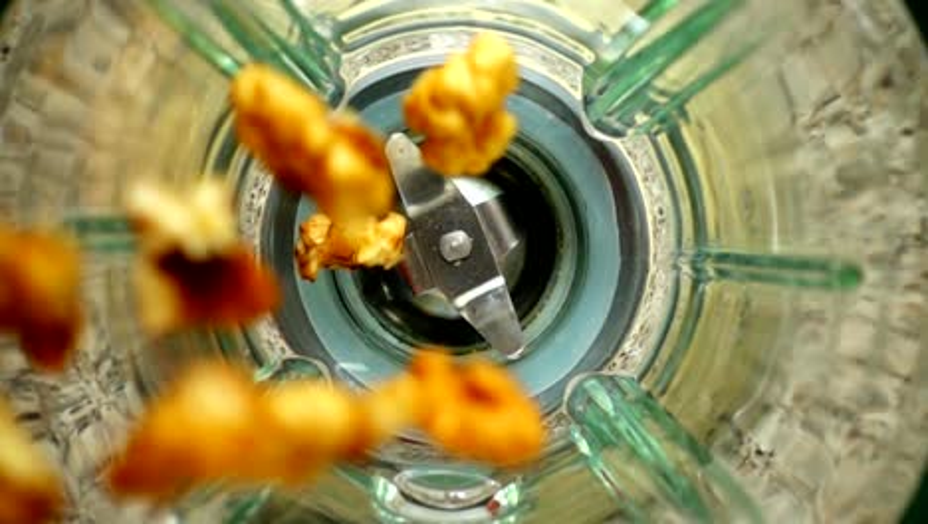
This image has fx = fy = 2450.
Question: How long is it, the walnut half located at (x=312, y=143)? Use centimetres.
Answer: Estimated 2.8 cm.

